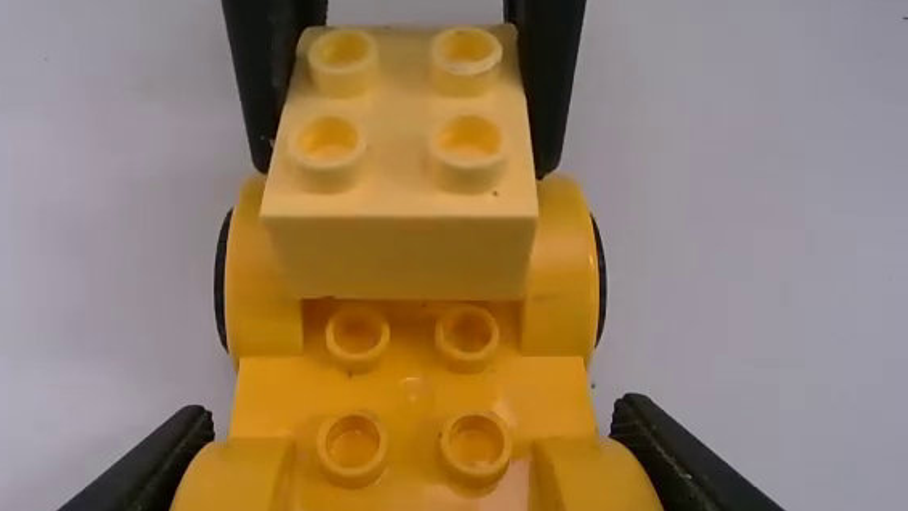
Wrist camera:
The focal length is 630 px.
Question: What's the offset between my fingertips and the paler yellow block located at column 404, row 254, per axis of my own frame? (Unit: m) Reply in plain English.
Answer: To get to the paler yellow block: 0.00 metres to the left, 0.03 metres up and 0.00 metres back.

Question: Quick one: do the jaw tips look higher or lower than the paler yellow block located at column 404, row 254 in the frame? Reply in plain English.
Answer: In the frame, the jaw tips appear lower than the paler yellow block located at column 404, row 254.

